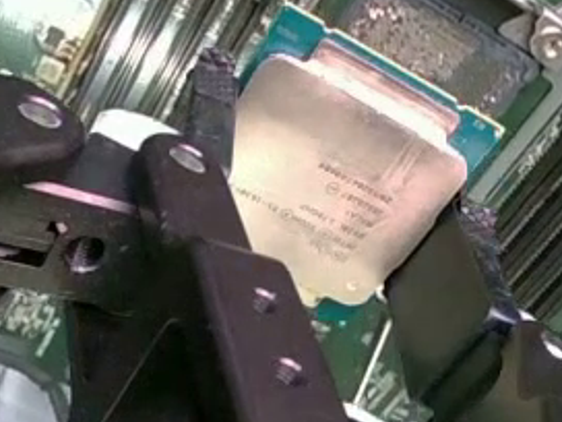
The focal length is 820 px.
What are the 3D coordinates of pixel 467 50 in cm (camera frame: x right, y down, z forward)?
(4.8, -4.1, 21.4)

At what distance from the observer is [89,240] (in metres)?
0.105

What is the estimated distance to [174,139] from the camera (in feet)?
0.373

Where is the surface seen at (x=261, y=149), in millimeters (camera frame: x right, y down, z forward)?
(-3, -10, 142)

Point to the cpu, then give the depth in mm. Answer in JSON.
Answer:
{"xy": [331, 207], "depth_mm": 148}

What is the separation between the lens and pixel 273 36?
0.137 m

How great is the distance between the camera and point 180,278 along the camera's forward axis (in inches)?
3.48

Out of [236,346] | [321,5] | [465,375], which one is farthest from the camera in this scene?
[321,5]

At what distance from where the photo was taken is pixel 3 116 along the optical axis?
99 mm

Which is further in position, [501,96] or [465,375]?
[501,96]

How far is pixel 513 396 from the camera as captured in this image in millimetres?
109

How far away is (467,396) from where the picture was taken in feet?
0.406

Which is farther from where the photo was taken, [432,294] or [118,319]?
[432,294]

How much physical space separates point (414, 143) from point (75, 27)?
0.370 feet

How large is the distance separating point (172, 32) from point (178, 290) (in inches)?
5.42

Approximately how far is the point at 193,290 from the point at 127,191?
0.086 feet

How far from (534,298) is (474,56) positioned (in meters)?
0.082

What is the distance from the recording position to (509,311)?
0.420 feet
